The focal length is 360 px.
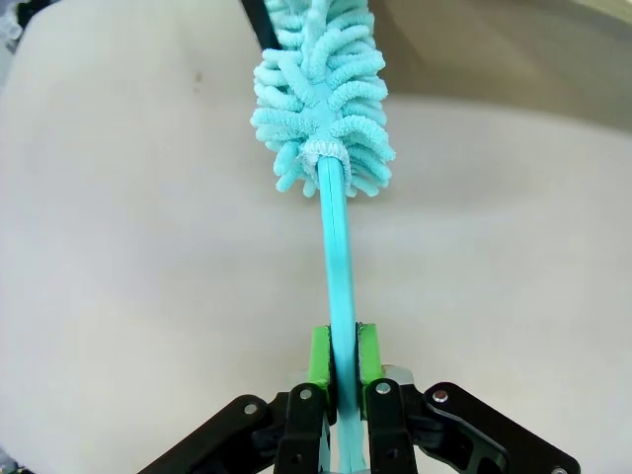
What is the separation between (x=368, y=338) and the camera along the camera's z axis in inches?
5.18

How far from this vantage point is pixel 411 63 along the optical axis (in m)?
0.253

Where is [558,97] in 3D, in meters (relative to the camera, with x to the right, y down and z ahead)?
(0.203, -0.126, 0.243)

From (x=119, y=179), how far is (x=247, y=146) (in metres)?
0.116

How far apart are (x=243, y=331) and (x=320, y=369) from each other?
146 mm

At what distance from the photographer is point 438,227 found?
0.801ft

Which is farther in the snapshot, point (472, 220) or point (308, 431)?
point (472, 220)

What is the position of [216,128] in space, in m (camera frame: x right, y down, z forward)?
(-0.082, -0.089, 0.262)

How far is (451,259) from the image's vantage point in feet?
0.794

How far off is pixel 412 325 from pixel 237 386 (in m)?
0.136

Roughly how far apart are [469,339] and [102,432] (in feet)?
1.080

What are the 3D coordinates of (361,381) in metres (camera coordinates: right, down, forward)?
(0.013, 0.046, 0.113)

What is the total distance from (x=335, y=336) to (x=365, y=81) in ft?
0.346

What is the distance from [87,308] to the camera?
0.864 ft

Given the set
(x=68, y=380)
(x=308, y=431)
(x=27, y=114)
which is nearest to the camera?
(x=308, y=431)

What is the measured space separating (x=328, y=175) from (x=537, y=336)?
210mm

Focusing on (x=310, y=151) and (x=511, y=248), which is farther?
(x=511, y=248)

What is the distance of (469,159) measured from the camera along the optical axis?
0.805 feet

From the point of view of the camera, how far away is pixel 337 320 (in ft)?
0.432

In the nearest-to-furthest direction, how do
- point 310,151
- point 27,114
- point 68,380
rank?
point 310,151
point 68,380
point 27,114

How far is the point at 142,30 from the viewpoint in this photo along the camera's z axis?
0.907ft

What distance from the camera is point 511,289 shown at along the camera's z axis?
237mm

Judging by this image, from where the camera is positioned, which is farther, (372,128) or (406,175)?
(406,175)
